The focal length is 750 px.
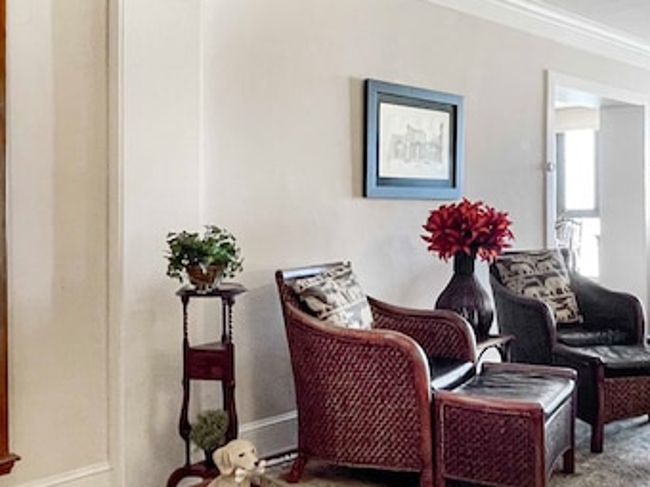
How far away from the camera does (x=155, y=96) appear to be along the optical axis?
3084 millimetres

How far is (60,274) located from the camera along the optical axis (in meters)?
2.94

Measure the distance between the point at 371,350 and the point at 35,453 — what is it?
132 cm

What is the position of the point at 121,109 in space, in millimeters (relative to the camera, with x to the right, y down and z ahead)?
(-775, -512, 2997)

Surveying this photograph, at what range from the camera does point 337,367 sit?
9.95 ft

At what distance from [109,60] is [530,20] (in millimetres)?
2958

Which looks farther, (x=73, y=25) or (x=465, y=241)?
(x=465, y=241)

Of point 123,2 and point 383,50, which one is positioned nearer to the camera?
point 123,2

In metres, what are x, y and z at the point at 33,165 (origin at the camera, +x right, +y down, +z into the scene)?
(-1.05, -0.28, 2.86)

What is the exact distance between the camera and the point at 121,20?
2995 millimetres

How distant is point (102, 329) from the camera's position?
3.06m

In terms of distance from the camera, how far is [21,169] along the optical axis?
2831 millimetres

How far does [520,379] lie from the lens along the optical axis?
3.11m

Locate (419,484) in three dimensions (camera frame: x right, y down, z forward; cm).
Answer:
(39, 99, 301)

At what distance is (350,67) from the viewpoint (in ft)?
12.7

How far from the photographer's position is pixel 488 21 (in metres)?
4.62

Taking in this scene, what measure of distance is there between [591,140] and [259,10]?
6098 millimetres

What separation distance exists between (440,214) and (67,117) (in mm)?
1778

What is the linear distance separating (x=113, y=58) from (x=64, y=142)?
381mm

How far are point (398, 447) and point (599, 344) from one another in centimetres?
149
